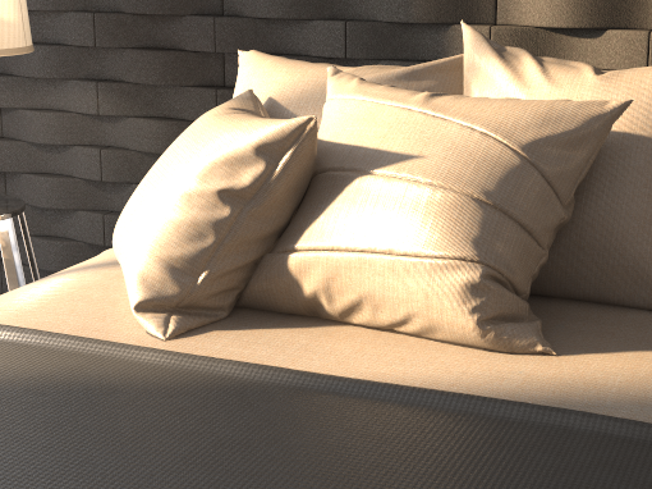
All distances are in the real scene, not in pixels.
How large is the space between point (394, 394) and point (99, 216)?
6.62 ft

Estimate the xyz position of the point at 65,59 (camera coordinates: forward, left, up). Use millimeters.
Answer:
(3392, 768, 550)

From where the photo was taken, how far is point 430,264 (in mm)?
1851

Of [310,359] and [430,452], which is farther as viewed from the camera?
[310,359]

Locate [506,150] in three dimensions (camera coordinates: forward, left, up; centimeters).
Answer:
(193, -31, 16)

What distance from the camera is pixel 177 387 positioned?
1682mm

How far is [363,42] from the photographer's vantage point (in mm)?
2965

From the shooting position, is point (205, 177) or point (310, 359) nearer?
point (310, 359)

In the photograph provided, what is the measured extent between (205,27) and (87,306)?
4.09 ft

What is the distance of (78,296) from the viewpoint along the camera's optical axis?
2221mm

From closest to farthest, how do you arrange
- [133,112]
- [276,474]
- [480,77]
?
[276,474] → [480,77] → [133,112]

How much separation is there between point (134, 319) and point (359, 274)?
430 mm

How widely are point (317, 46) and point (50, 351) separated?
145cm

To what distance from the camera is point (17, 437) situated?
153 centimetres

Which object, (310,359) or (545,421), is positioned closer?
(545,421)

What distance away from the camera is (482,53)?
232cm

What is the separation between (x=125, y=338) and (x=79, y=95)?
5.27 feet

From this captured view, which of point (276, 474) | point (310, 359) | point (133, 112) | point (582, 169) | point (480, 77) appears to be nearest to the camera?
point (276, 474)

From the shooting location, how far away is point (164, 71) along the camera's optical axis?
324cm

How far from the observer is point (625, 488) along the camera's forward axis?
1.34 m

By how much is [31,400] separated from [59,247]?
1945 mm

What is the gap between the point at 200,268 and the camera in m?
2.00

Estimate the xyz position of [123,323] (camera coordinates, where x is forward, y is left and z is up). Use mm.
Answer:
(2040, 358, -139)
